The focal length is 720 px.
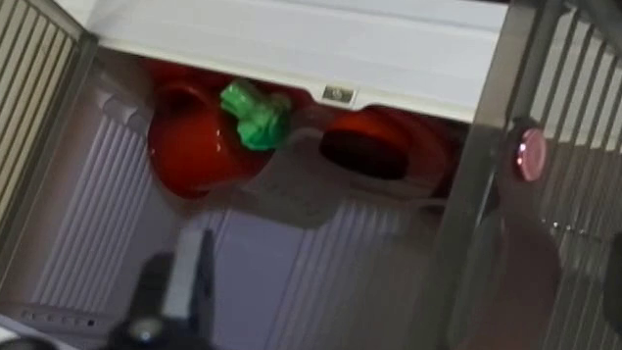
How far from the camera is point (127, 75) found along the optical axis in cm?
56.9

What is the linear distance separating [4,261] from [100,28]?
0.570 feet

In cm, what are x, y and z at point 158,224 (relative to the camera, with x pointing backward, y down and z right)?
(-68.9, 4.7, -14.8)

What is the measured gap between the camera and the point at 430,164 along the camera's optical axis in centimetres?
55.1

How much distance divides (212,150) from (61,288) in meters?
0.169

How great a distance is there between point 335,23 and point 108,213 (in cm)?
28.9

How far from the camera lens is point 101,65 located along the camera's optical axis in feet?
1.721

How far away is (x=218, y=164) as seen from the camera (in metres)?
0.616

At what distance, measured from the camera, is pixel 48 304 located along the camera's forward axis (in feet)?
1.862

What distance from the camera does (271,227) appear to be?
715mm

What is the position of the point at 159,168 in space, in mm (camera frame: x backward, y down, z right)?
(-641, -6, -137)

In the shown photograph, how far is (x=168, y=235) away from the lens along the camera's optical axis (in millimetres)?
711

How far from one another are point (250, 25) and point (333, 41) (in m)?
0.059

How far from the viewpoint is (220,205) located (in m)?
0.733

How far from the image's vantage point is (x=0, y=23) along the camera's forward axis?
0.433 metres

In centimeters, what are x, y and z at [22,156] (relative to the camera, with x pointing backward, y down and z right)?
(-47.8, -1.3, -19.6)

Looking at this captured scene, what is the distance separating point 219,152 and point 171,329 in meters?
0.500
